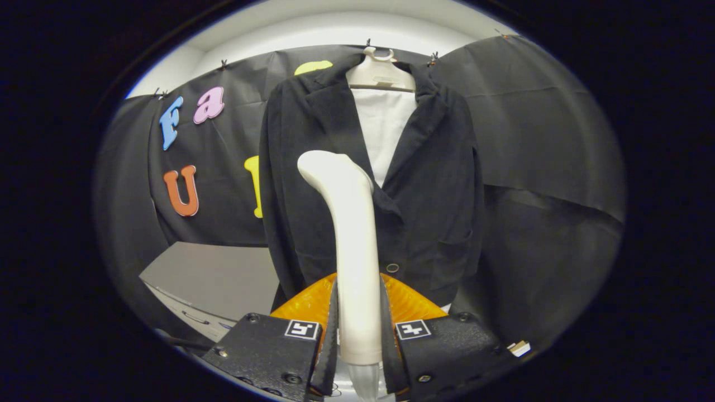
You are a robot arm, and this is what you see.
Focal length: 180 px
Prompt: What depth would a depth sensor at the camera report for the spot at (304, 285)? Reply in plain English.
Response: Measured from the camera, the spot at (304, 285) is 0.331 m away.

Prompt: What is the distance between the camera and the white garment steamer at (349, 234)? Reply in plain English.
Response: The distance from the camera to the white garment steamer at (349, 234) is 0.117 m.

Prompt: How far is the spot at (432, 322) from where the picture was taken? Reply in plain English.
Response: From the lens, the spot at (432, 322) is about 0.062 m away.

Prompt: How far apart, point to point, are the white garment steamer at (349, 234) and the spot at (459, 100)? Reply in plain English.
Response: distance from the white garment steamer at (349, 234) to the spot at (459, 100) is roughly 0.398 m

